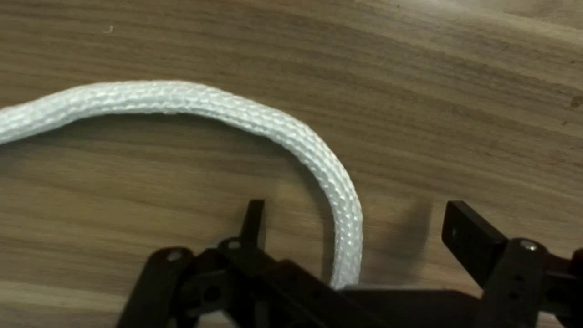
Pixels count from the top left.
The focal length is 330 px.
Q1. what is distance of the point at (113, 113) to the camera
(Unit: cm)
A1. 14.9 cm

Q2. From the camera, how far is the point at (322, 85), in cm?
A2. 15.2 cm

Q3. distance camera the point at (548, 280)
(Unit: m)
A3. 0.111 m

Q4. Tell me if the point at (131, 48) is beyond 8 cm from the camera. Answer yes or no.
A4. yes

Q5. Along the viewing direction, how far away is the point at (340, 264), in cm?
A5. 17.2 cm

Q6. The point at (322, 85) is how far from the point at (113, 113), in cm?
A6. 9.4 cm

